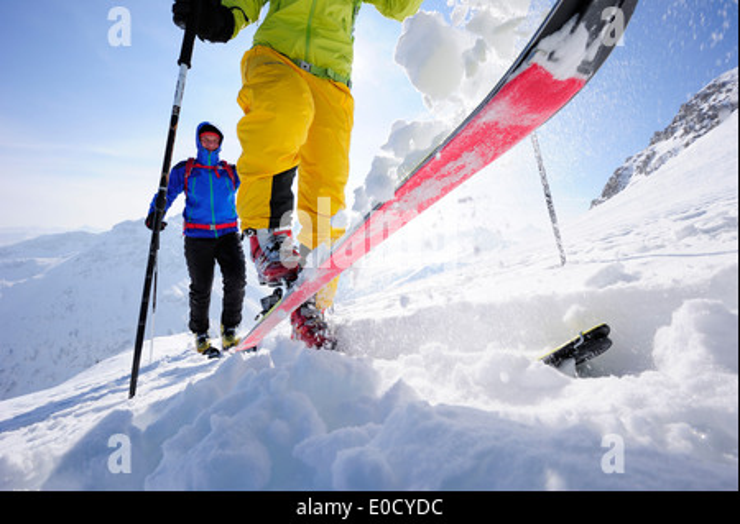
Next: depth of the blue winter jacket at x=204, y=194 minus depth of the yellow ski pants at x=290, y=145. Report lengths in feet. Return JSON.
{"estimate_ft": 4.8}
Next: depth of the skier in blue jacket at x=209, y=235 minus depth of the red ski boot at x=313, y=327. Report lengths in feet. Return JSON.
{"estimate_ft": 4.2}
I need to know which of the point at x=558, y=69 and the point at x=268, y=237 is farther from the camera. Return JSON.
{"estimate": "point at x=268, y=237"}
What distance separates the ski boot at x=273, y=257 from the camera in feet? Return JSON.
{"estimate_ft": 5.4}
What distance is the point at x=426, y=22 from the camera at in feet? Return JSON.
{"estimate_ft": 6.0}
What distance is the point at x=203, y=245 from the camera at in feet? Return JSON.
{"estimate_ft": 10.0}
